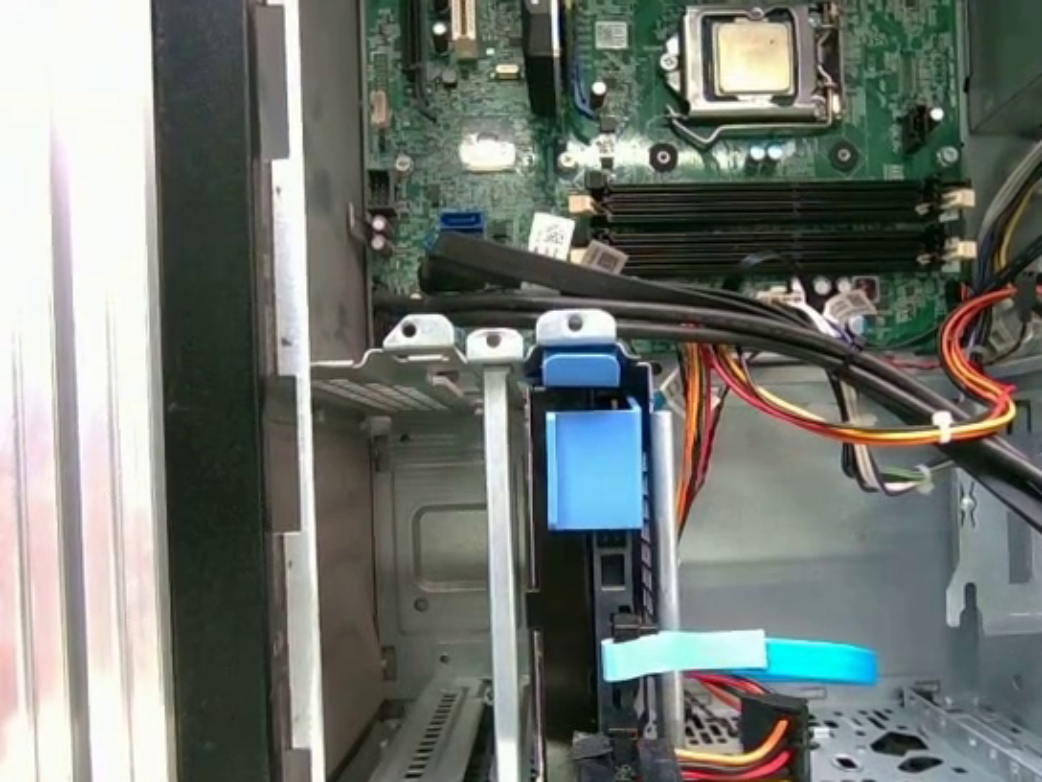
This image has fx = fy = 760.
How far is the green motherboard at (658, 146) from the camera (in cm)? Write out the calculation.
Actual size ≈ 24.5 cm
Opposite edges: (366, 146), (960, 146)
Apparent size = 960 - 366 = 594 px
Distance from the camera = focal length * actual size / apparent size = 760 * 24.5 / 594 = 31.3 cm
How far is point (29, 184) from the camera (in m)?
0.32
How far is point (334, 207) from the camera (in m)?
0.27
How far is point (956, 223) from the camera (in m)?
0.30
